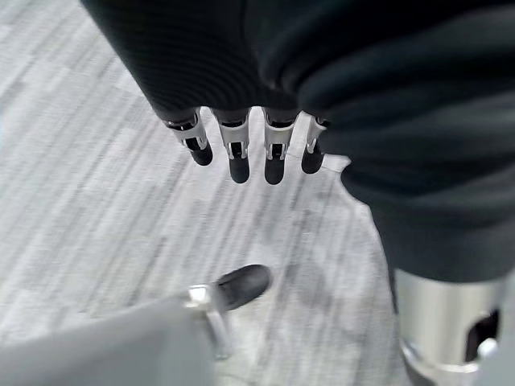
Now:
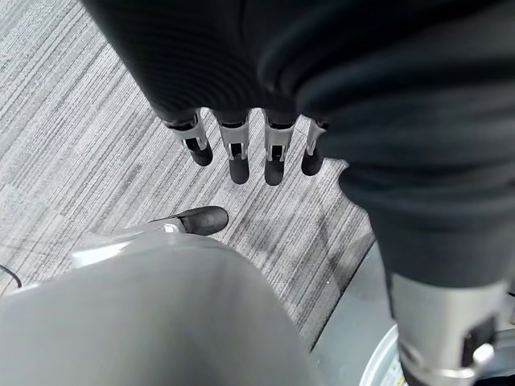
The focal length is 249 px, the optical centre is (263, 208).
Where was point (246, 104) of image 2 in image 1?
on the gripper
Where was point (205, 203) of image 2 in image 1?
[241, 264]
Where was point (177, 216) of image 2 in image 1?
[216, 284]
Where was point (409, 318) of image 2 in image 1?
on the gripper
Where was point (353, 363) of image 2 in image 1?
out of view
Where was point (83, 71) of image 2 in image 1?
[94, 154]
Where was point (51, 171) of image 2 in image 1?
[70, 264]
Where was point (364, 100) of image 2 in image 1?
on the gripper
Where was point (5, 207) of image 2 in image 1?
[22, 316]
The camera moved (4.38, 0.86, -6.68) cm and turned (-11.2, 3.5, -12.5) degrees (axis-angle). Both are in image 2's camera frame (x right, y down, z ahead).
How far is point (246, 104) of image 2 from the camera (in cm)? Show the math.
Match in image 1: it moves with the camera, so can't triangulate
Depth ≈ 7.6 cm
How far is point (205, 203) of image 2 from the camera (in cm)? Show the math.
Match in image 1: (241, 264)
Lens distortion: small
Without the rotation = (241, 264) rotated by (11.2, -3.5, 12.5) degrees = (220, 207)
Parallax in x = 220 - 205 = 15 px
Pixels from centre = 220 - 263 = -43 px
Depth = (focal length · move right - pixels from centre · move ahead) / parallax = (249 · 4.38 - (-43) · (-6.68)) / 15 = (1090.62 - 287.24) / 15 = 803.38 / 15 = 53.6 cm
